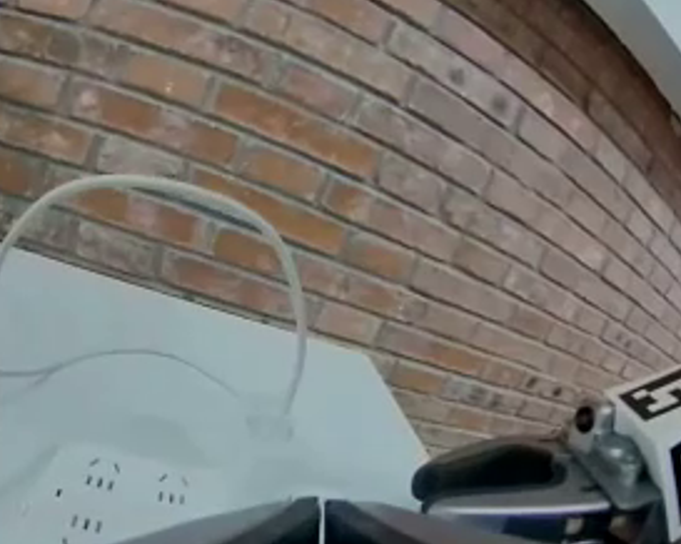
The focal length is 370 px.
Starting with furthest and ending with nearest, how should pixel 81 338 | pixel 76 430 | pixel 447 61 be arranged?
pixel 447 61 → pixel 81 338 → pixel 76 430

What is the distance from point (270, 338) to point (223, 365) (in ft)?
0.404

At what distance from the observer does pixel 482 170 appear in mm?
584

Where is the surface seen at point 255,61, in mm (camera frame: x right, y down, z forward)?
(-106, -275, 455)

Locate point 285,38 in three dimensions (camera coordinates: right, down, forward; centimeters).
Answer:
(-6.8, -30.7, 45.6)

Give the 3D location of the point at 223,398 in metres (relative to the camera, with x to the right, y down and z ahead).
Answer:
(-0.118, 0.126, 0.354)

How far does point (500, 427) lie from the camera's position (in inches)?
31.21

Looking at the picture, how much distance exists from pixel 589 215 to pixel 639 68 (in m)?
0.319

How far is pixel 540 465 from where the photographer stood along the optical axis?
0.220 metres

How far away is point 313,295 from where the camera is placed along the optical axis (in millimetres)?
573

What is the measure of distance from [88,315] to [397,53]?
0.523 metres

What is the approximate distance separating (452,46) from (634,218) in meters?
0.550

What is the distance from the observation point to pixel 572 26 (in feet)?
1.787

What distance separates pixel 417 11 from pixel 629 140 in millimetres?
501

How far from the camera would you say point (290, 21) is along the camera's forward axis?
45.0 cm

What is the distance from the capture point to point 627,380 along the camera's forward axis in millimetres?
895

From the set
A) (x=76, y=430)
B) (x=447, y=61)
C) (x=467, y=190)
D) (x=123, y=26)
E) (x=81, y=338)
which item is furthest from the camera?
(x=467, y=190)

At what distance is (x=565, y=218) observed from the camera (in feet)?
2.157

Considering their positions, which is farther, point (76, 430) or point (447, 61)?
point (447, 61)

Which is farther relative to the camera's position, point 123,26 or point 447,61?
point 447,61

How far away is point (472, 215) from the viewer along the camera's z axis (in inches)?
23.74

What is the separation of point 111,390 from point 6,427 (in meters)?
0.099

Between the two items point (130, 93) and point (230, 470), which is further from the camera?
point (130, 93)
